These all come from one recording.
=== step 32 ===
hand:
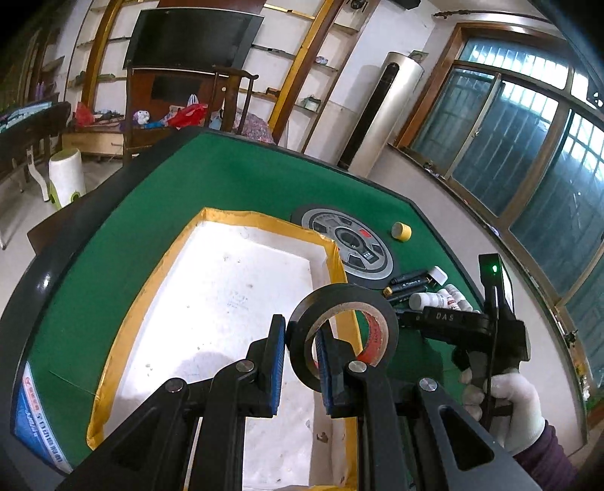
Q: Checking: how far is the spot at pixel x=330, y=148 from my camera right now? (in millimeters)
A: Approx. 2268 millimeters.
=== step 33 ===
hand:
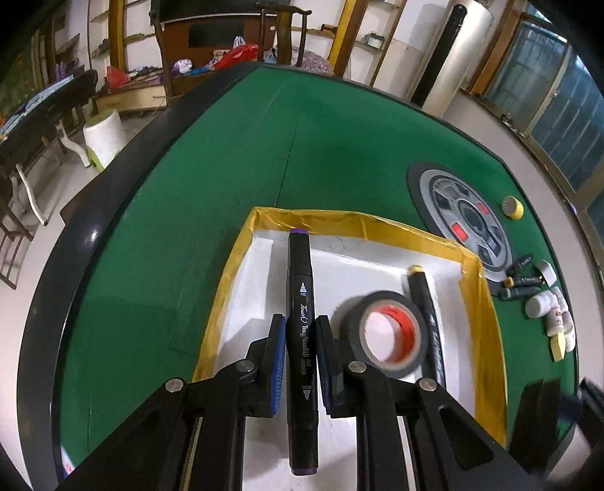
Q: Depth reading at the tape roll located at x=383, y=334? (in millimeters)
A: Approx. 137 millimeters.
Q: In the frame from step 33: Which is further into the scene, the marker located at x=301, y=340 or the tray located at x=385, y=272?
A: The tray.
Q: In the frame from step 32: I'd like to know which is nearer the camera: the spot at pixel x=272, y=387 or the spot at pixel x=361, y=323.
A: The spot at pixel x=272, y=387.
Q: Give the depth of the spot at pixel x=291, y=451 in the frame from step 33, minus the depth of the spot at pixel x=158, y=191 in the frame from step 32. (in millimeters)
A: -241 millimeters.
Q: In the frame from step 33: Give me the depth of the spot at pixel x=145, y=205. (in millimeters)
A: Approx. 160 millimeters.
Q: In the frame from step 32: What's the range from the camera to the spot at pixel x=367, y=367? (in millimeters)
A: Approx. 75 millimeters.
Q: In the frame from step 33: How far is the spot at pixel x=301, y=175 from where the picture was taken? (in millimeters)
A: Approx. 210 millimeters.
